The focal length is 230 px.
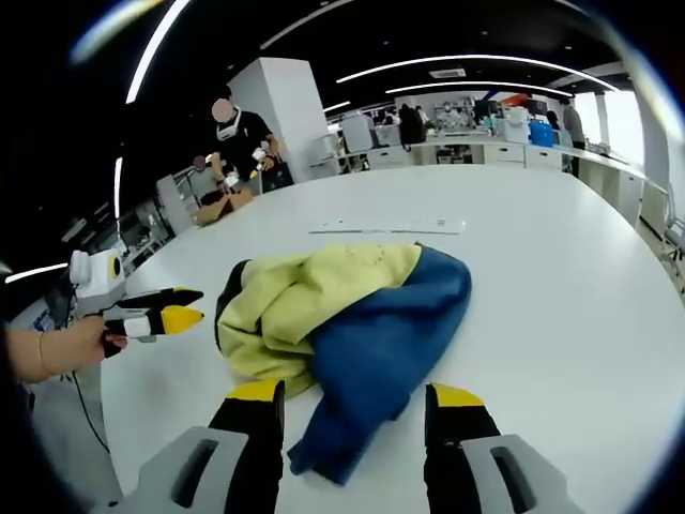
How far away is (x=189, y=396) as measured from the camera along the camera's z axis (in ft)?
0.579

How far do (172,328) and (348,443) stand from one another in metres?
0.184

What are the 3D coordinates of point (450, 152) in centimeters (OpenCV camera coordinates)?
(197.1, -251.7, 371.8)

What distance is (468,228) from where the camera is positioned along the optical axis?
31.6 cm

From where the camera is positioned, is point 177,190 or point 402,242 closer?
point 402,242

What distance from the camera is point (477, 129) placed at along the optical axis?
12.975ft

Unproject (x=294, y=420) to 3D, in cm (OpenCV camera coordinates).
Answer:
(-4.3, 10.9, 14.6)

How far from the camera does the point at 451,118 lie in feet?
13.316

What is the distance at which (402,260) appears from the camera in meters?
0.202

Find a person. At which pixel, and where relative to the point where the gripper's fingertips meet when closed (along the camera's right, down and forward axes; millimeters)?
(241, 145), offset (-739, -939, 1055)

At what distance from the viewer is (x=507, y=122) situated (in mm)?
1298

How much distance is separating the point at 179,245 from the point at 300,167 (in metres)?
1.990

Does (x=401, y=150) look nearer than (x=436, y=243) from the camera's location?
No

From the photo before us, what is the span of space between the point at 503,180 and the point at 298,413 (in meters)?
0.690

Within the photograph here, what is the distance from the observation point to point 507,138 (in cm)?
139.3

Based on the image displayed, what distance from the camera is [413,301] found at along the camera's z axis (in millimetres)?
178

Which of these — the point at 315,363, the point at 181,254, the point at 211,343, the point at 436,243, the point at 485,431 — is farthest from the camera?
the point at 181,254

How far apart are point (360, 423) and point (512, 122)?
2.358 meters
